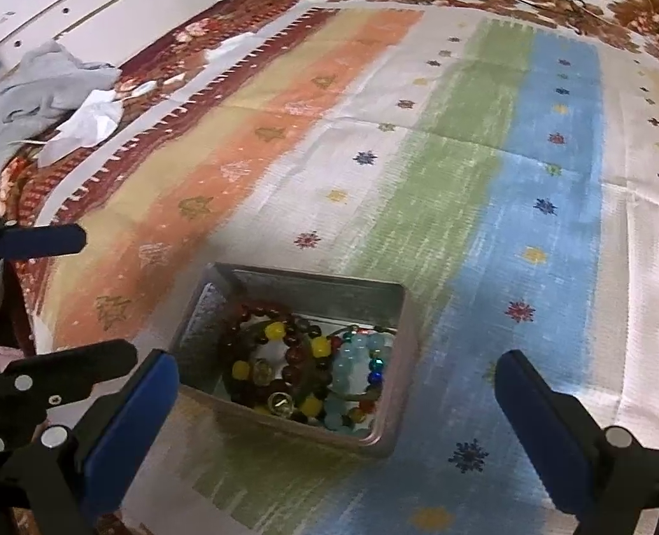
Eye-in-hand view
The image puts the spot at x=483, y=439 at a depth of 0.216m.
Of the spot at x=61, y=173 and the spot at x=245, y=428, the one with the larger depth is the spot at x=61, y=173.
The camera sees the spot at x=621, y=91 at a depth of 0.415m.
